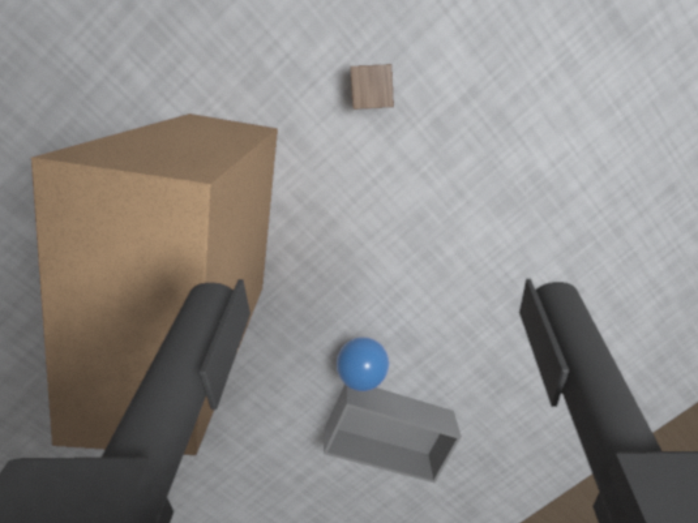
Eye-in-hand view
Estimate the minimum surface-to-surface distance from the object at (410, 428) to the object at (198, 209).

Approximately 110 millimeters

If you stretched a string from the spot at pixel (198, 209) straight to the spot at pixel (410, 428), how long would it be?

Approximately 331 millimeters

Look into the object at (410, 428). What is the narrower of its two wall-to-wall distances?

Approximately 49 millimeters

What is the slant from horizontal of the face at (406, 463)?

Approximately 90°

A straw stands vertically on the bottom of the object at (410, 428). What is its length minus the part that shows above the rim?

Approximately 31 millimeters

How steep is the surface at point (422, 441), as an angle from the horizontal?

Approximately 0°

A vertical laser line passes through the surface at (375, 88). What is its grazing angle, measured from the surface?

Approximately 90°

